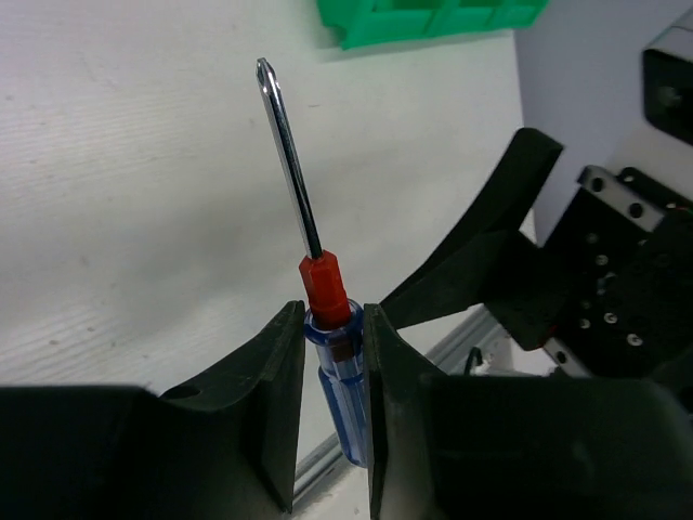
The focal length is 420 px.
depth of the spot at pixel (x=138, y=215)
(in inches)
Approx. 9.5 inches
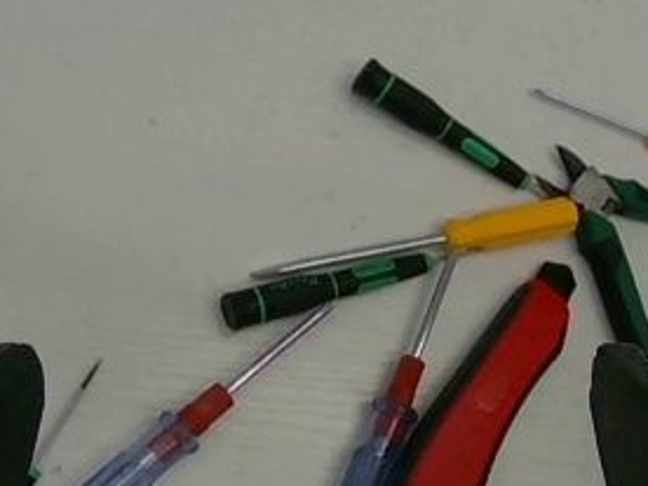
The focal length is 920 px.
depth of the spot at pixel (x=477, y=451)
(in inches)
Approx. 15.1 inches
